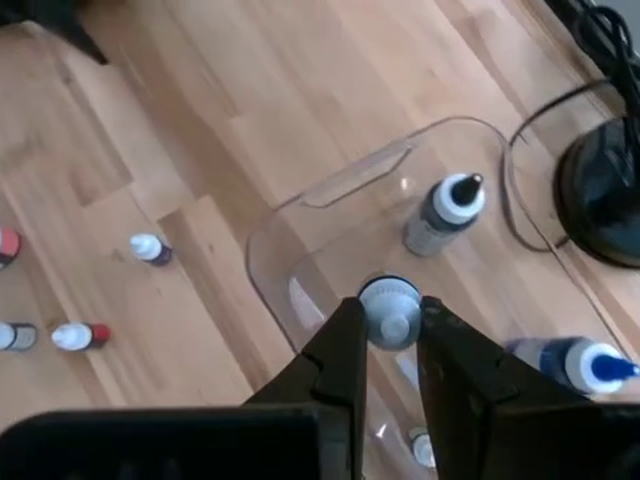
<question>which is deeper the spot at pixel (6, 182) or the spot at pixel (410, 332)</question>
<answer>the spot at pixel (6, 182)</answer>
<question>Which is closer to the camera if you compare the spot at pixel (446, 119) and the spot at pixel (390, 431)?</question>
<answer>the spot at pixel (390, 431)</answer>
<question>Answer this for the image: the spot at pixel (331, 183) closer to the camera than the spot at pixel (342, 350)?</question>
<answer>no</answer>
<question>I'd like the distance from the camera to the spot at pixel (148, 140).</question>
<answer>approximately 35.8 centimeters</answer>
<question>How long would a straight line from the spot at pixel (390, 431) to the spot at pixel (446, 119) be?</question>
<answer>approximately 25.7 centimeters</answer>
